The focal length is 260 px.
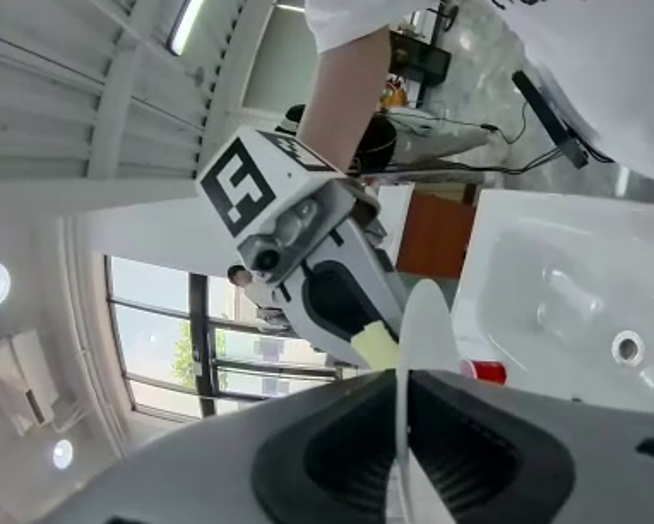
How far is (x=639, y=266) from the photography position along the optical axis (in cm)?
21.7

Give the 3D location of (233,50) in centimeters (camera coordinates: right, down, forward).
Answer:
(-155.5, -301.2, 319.8)

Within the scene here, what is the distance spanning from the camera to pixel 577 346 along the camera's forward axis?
316 mm

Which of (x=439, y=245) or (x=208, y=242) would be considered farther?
(x=208, y=242)

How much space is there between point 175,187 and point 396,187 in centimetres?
245.0

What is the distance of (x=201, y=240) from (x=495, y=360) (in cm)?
409.6

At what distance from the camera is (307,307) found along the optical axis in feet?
0.677

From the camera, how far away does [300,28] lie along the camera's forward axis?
3259 millimetres

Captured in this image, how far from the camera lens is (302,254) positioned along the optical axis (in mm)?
201

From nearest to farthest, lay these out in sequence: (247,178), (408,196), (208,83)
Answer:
(247,178) < (408,196) < (208,83)

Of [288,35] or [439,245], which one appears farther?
[288,35]

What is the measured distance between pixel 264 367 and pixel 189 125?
409.5cm

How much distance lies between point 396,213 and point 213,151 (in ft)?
10.997

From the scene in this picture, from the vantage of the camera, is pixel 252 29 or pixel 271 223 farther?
pixel 252 29

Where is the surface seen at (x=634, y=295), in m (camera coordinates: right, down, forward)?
(0.471, 0.065, 0.224)

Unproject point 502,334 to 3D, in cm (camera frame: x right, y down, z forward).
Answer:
(33.6, 15.2, 42.2)

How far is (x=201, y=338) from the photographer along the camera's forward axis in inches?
183.05

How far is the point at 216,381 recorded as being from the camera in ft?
15.991

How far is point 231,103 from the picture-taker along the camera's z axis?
3414 millimetres

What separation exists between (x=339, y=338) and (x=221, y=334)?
504.8 cm

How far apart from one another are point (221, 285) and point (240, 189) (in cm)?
464.8

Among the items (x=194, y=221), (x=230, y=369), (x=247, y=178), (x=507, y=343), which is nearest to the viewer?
(x=247, y=178)

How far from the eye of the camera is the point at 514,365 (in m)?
0.354
